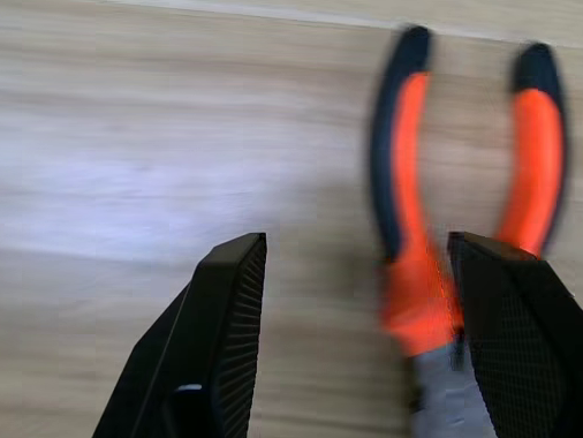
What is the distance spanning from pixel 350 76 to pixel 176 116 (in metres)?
0.06

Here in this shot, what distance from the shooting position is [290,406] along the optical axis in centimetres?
15.1

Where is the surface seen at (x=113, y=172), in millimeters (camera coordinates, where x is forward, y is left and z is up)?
(154, 60, 16)

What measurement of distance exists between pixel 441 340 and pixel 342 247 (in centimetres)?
4.3

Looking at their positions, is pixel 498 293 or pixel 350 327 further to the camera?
pixel 350 327

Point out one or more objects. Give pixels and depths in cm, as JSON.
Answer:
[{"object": "pliers", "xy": [418, 295], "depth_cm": 13.0}]

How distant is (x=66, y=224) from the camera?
0.502 feet

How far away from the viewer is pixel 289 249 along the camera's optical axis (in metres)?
0.15

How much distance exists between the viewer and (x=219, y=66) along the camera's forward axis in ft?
0.51

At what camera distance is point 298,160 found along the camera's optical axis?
0.15 metres

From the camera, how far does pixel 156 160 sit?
154 mm

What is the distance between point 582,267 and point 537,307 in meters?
0.11

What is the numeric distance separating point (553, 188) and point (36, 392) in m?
0.18

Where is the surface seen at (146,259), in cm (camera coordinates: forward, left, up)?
(15.3, 4.8, -1.3)

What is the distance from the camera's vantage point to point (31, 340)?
0.15 meters

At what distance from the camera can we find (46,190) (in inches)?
6.04

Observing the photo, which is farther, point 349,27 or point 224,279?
point 349,27
